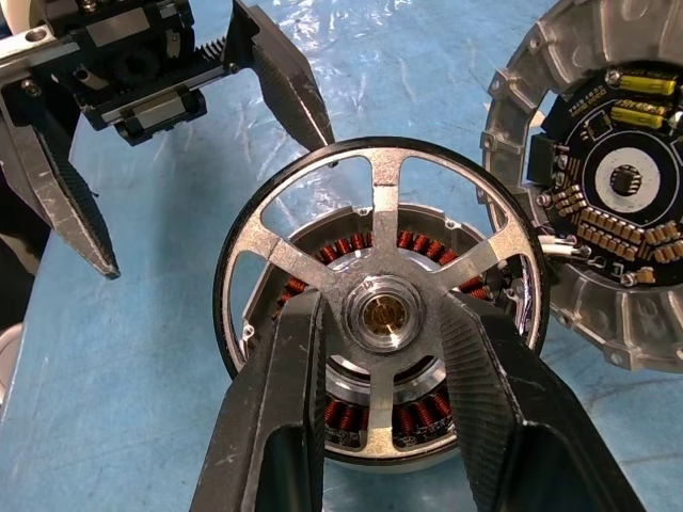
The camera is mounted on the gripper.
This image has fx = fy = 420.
[request] Who's closer to the camera, point 508,485 or point 596,68? Answer in a sentence.
[reply] Comparing point 508,485 with point 596,68, the nearer to the camera is point 508,485.
[request] Who's closer to the camera, point 261,192 or point 252,136? Answer in a sentence.
[reply] Comparing point 261,192 with point 252,136, the nearer to the camera is point 261,192.
[request] Who's closer to the camera, point 605,66 or point 82,396? Answer in a sentence.
[reply] Comparing point 605,66 with point 82,396, the nearer to the camera is point 605,66.
[request] How far is point 528,117 from me, looking through this camera? Answer in a sentence.
[reply] Point 528,117 appears at a camera distance of 12.0 centimeters.
